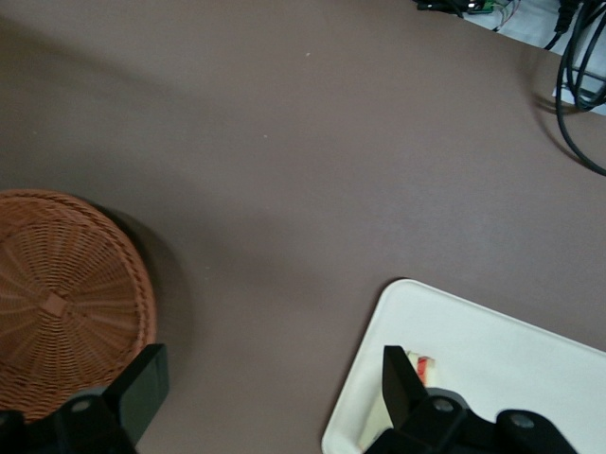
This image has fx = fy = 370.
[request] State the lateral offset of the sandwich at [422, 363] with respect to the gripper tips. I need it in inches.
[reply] 6.4 in to the right, more or less.
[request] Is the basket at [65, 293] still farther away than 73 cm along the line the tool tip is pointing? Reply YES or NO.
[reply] NO
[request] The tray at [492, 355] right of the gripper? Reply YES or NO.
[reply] YES
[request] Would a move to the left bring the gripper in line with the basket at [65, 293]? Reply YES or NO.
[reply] YES
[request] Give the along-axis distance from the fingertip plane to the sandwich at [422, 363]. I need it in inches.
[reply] 10.8 in along the approach axis.
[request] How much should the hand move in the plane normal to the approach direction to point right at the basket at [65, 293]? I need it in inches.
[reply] The gripper should go 11.5 in to the left and 3.0 in down.
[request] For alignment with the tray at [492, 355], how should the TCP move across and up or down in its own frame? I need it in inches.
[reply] Aligning the claw with the tray at [492, 355] in the end effector's frame takes 9.9 in to the right and 6.0 in down.
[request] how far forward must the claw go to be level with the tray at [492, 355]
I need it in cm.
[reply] About 27.8 cm.
